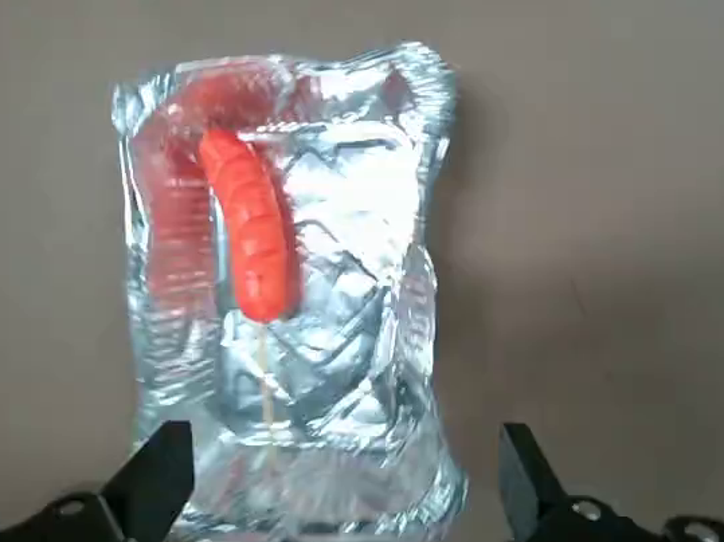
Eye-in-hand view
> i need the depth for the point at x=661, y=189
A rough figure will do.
10 inches
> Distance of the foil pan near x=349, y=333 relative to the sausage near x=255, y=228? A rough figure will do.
3 inches
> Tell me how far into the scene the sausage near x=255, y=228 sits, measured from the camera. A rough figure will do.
10 inches
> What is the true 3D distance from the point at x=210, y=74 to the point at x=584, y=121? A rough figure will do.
7 inches
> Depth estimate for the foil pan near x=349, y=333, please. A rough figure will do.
11 inches
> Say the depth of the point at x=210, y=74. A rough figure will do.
10 inches
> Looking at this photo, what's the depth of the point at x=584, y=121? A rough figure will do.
10 inches
